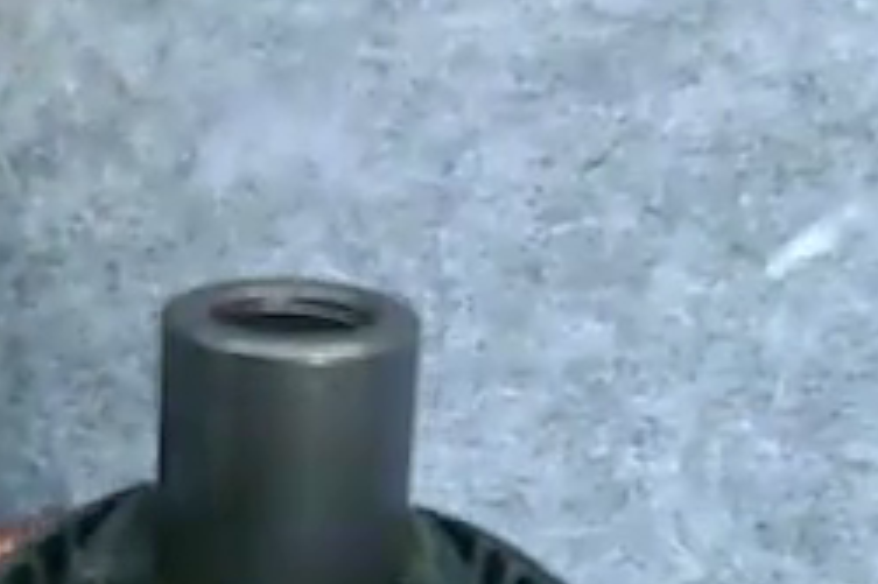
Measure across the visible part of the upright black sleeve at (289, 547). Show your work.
Real span ≈ 1.8 cm
Opposite edges: (155, 544), (406, 550)
Span in pixels = √((406 - 155)² + (550 - 544)²) = 251 px
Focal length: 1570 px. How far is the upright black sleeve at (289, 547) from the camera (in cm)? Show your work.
Distance from the camera = focal length × real span / span in pixels = 1570 × 1.8 / 251 = 11.3 cm
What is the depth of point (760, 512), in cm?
18.3
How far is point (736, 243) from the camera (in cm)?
19.0
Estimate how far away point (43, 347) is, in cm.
19.2
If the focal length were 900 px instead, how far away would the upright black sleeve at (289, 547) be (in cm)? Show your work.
Distance from the camera = focal length × real span / span in pixels = 900 × 1.8 / 251 = 6.5 cm
